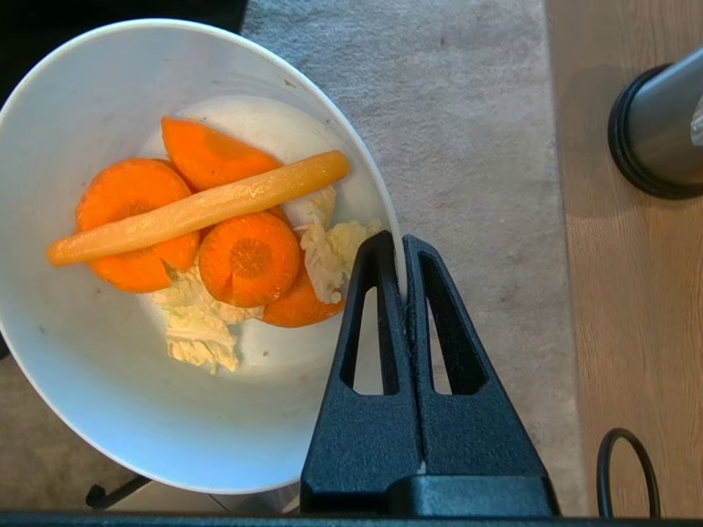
From this vantage point, how far off is the spot at pixel (9, 440)?
0.805 m.

For the spot at pixel (532, 162) and the silver trash bin seen at (676, 140), which is farther from the camera?
The spot at pixel (532, 162).

How far would I have to move to get from the silver trash bin seen at (676, 140) to the spot at pixel (9, 440) in a straight line?
1.180 m.

What's the distance from my viewpoint to the spot at pixel (586, 191)?
0.796 m.

Tell me how far into the scene the spot at pixel (684, 168) sits, measured from the camera.
0.709 m.

In this picture, how far from the camera is the spot at pixel (362, 124)?
0.800 m.

From where this photo was taken, how far away is the spot at pixel (25, 470)?
0.802 m.

